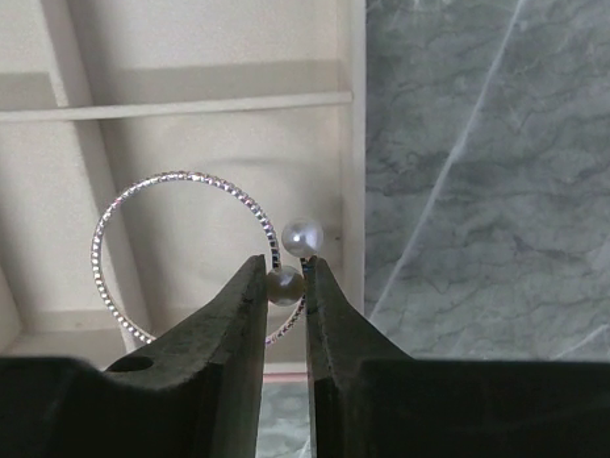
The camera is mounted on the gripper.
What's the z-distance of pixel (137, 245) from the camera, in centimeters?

About 18.1cm.

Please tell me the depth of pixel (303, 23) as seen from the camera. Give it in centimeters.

About 16.0cm.

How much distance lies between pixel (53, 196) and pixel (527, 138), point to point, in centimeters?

About 16.4cm.

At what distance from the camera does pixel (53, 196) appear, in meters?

About 0.176m.

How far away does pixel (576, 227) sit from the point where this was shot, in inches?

About 7.3in.

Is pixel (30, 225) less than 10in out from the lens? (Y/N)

Y.

